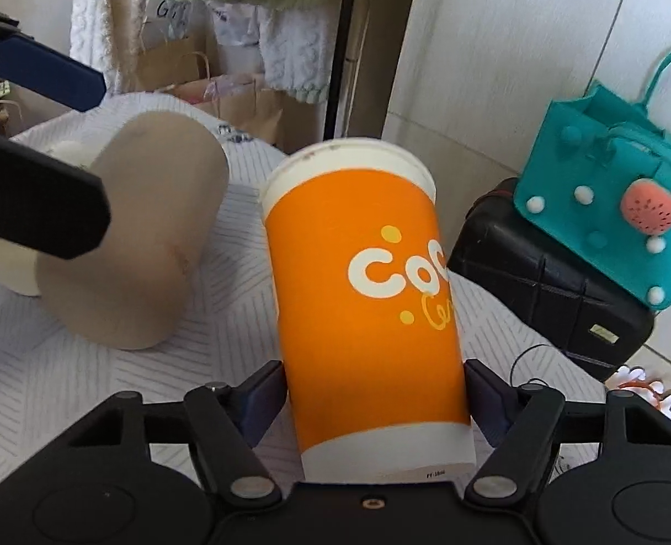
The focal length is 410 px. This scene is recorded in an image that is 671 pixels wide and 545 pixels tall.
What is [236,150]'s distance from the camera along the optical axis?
0.290 metres

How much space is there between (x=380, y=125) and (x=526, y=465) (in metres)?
1.062

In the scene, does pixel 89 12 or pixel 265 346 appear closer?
pixel 265 346

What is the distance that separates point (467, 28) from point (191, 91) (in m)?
0.671

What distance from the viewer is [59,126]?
0.289 metres

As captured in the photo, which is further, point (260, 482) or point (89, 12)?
point (89, 12)

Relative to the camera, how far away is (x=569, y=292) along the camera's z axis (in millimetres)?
507

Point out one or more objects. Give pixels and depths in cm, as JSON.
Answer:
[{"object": "beige cup", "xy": [136, 234], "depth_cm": 14.2}]

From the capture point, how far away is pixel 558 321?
0.536m

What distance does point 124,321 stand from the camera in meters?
0.152

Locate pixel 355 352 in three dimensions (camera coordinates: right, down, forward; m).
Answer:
(0.005, 0.022, 0.110)

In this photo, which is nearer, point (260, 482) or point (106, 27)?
point (260, 482)

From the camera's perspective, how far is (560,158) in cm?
44.9

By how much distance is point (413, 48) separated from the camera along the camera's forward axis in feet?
2.186

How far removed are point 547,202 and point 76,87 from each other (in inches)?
21.47

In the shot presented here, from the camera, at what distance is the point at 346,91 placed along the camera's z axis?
937 mm

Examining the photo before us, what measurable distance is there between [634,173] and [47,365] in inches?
22.37

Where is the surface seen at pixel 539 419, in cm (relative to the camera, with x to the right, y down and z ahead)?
(4.1, 3.0, 7.2)
